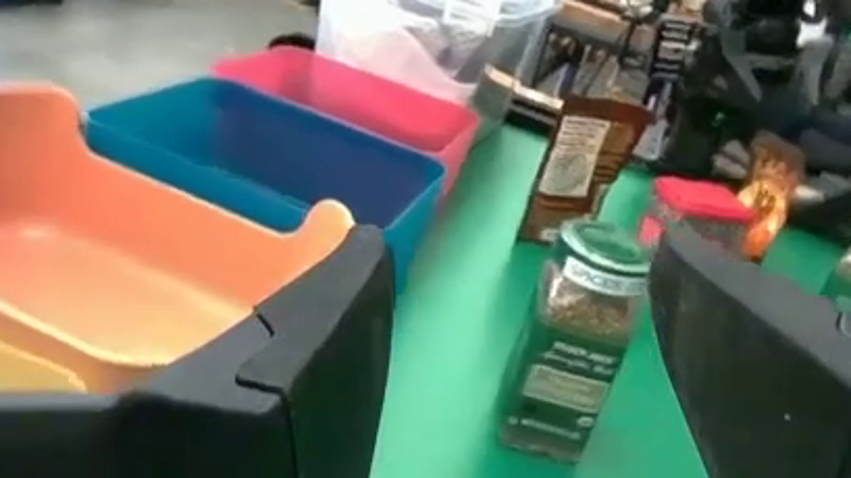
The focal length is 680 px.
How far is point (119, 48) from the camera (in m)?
3.237
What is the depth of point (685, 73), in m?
0.584
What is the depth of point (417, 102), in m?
0.569
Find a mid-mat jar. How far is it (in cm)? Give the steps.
Location: (573, 335)
Edge pixels: (535, 452), (614, 226)
Size in the image = √((614 − 535)² + (452 − 226)²) = 239 px
Physical size ≈ 11.3 cm
Distance from the camera = focal length × physical size / size in the image = 680 × 11.3 / 239 = 32.2 cm
